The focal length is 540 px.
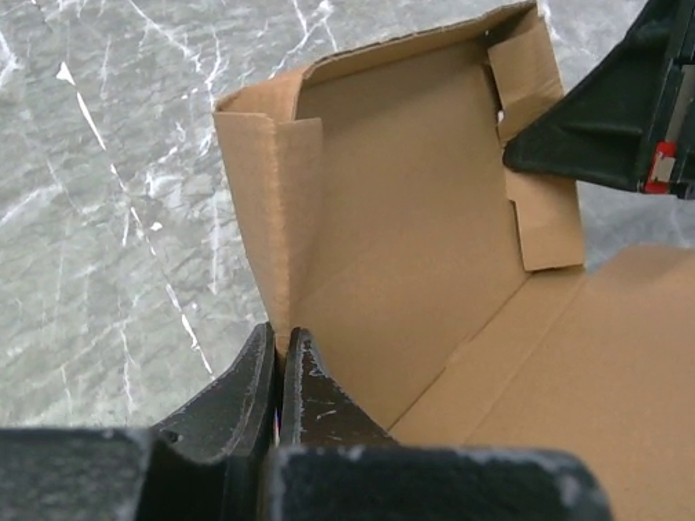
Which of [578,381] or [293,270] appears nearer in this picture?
[293,270]

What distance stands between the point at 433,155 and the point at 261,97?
110 mm

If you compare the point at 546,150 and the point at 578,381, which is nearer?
the point at 578,381

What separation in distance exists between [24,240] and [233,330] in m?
0.136

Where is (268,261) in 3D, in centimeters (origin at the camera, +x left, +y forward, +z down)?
(1.9, 13.1, 0.0)

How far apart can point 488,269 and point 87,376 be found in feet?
0.678

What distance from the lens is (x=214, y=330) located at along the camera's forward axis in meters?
0.291

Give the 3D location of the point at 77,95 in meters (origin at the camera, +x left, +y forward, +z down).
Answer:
(0.193, 0.376, -0.118)

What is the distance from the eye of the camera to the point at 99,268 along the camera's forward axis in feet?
0.986

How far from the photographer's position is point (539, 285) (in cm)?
28.3

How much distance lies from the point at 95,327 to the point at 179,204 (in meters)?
0.095

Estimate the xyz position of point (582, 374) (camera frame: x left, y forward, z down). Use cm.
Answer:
(-9.6, 22.6, 4.7)

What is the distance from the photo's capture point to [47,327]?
0.275 meters

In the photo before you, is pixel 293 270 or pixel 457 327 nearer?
pixel 293 270

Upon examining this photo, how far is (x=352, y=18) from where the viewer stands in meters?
0.486

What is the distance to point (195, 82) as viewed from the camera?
404mm

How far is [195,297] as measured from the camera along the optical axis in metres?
0.301

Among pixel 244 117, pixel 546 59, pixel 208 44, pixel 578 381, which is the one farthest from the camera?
pixel 208 44

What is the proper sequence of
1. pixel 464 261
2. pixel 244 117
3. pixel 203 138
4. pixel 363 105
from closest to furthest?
1. pixel 244 117
2. pixel 363 105
3. pixel 464 261
4. pixel 203 138

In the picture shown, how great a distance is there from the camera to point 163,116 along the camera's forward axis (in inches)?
14.89

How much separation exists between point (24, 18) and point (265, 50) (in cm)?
19.4

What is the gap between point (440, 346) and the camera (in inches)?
8.83

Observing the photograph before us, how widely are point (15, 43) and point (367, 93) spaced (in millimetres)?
346
